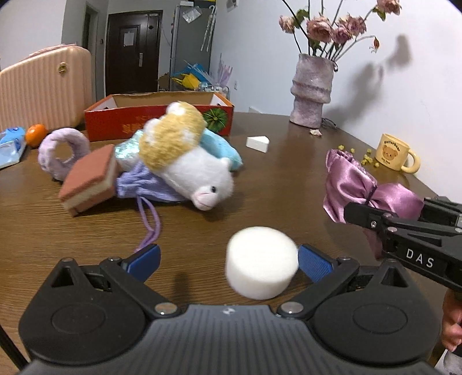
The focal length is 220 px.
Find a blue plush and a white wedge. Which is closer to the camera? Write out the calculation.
Blue plush: at (222, 147), depth ≈ 31.6 cm
White wedge: at (258, 143), depth ≈ 41.3 cm
Comparison: 31.6 < 41.3
Closer to the camera: blue plush
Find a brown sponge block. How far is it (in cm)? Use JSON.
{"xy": [89, 179], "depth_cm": 19.6}
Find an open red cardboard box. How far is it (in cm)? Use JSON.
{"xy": [113, 123], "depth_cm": 38.6}
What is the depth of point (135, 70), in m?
3.697
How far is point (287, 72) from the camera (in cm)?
105.1
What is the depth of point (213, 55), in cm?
244.9
